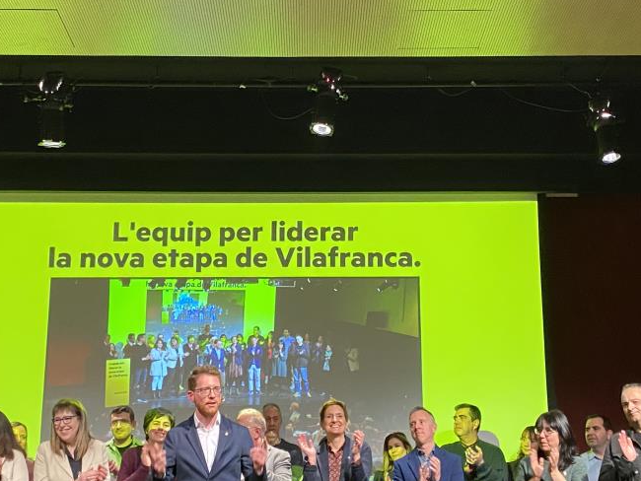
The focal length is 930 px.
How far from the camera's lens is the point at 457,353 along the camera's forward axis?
7.10 metres

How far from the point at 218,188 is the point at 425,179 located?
1.69m

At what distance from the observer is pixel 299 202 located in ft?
24.9

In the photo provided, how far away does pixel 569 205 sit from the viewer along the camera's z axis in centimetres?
812

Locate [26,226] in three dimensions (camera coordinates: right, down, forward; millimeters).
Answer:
(-2319, -112, 7310)

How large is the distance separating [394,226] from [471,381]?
138cm

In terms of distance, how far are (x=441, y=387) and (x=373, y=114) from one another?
232cm

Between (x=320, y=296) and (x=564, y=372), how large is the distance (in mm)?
2184

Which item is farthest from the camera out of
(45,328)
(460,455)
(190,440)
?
(45,328)

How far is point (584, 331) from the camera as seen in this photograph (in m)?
7.81

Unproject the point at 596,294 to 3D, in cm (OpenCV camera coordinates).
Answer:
(232, 46, 789)

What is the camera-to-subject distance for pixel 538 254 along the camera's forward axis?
288 inches

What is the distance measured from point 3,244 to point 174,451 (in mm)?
3520

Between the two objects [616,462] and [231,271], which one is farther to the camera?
[231,271]

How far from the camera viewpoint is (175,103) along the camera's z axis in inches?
304

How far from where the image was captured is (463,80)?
7.78 metres

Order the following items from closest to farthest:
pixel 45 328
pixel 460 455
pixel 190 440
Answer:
pixel 190 440, pixel 460 455, pixel 45 328

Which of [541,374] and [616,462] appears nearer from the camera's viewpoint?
[616,462]

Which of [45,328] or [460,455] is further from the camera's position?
[45,328]

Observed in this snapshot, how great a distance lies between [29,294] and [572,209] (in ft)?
15.0

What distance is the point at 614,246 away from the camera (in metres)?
8.01

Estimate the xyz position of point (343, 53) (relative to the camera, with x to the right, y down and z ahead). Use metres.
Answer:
(0.17, -1.36, 6.86)

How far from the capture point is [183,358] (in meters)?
7.00
